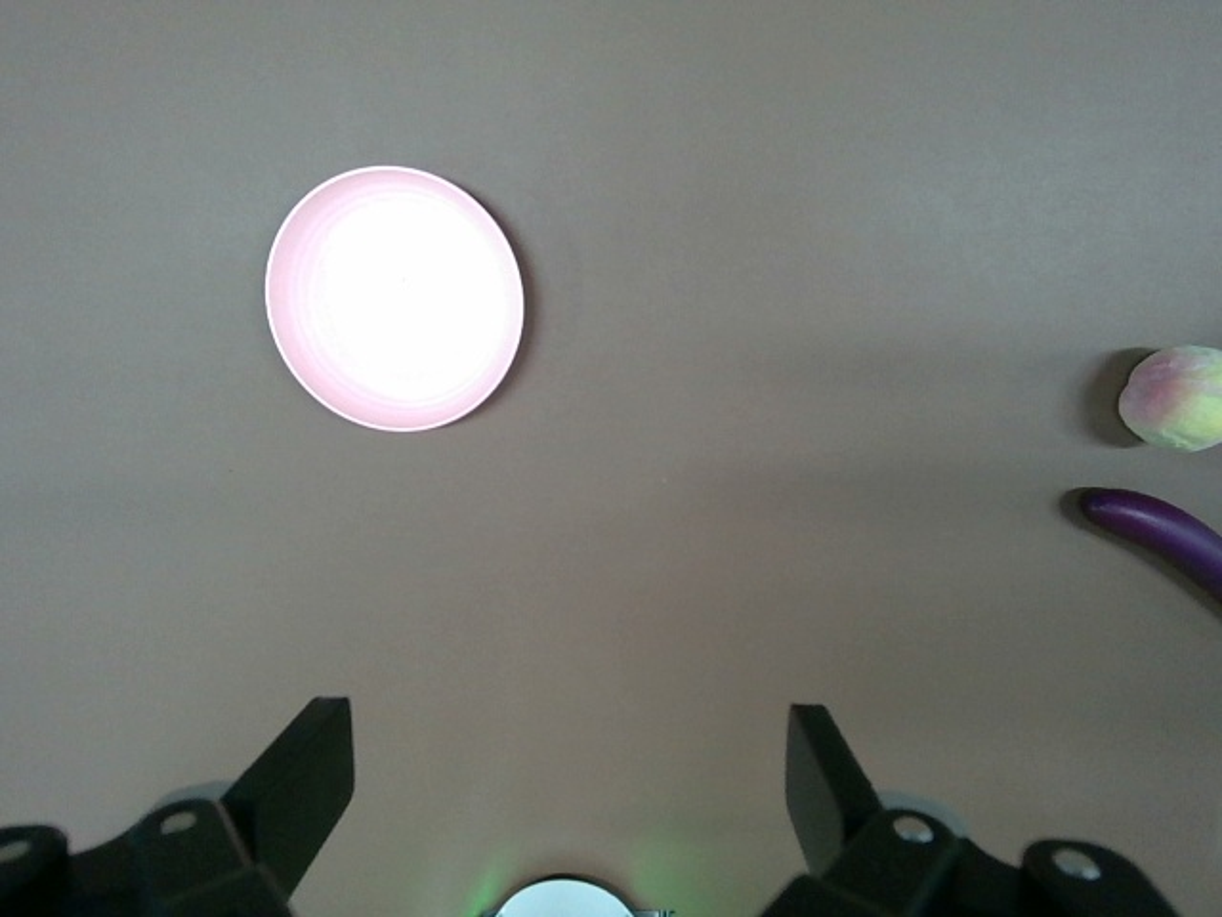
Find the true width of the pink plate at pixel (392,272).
19.7 cm
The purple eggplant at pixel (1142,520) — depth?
58.8 cm
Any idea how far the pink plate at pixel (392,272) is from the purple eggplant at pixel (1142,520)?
62.9 cm
